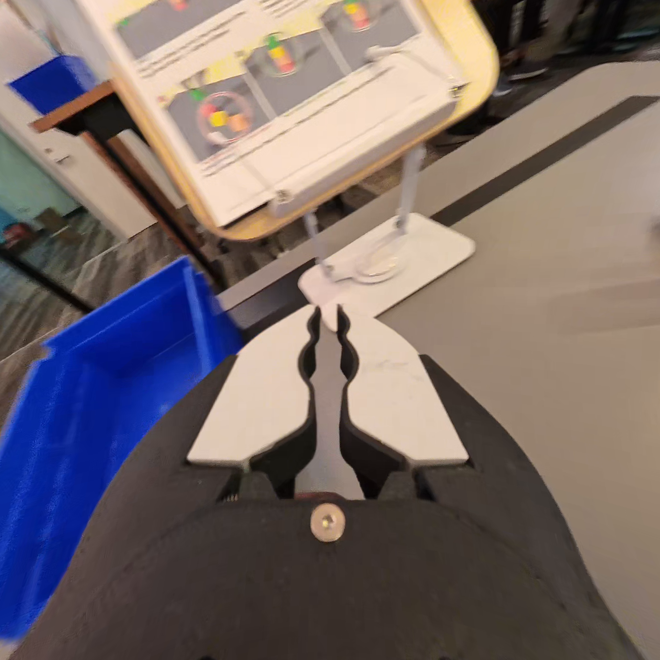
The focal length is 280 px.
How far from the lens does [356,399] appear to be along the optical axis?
0.254ft

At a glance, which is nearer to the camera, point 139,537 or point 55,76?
point 139,537

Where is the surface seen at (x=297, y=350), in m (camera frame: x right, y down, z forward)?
(-0.011, 0.007, 0.096)

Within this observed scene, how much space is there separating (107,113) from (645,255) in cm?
163.9

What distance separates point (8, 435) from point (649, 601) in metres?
0.505

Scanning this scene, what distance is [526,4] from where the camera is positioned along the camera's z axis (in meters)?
2.152

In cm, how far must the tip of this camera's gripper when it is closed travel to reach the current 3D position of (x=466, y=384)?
19.6

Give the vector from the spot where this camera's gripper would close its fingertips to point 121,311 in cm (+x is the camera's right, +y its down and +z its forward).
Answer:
(-27.9, -1.4, 22.7)

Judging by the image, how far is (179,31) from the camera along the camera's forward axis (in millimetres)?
262

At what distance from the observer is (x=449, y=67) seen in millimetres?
276

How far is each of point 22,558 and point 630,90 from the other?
0.981 meters

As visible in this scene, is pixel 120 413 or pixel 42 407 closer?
pixel 42 407

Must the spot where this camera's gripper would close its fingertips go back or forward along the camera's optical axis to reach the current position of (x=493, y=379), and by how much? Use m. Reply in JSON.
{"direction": "forward", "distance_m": 0.122}

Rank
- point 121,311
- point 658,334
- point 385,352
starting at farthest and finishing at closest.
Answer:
point 121,311 > point 658,334 > point 385,352

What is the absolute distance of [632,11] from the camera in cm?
230.3

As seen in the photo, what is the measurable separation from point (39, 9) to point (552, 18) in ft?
13.522

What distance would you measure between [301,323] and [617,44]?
3550 mm

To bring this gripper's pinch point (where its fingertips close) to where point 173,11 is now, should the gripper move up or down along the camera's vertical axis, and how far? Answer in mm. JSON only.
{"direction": "up", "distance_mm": 290}

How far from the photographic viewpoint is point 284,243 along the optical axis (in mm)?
2039

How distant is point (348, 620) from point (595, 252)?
0.417 metres

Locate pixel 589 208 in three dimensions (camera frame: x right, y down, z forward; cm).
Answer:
(32.5, -15.2, 34.7)

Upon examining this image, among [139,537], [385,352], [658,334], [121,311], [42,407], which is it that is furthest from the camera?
[121,311]

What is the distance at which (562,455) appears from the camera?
213 mm

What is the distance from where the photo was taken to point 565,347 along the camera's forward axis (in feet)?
0.852

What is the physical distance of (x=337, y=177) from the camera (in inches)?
10.39

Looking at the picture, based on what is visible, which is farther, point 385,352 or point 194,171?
point 194,171

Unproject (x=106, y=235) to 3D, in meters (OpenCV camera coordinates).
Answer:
(-3.200, -1.357, 3.969)
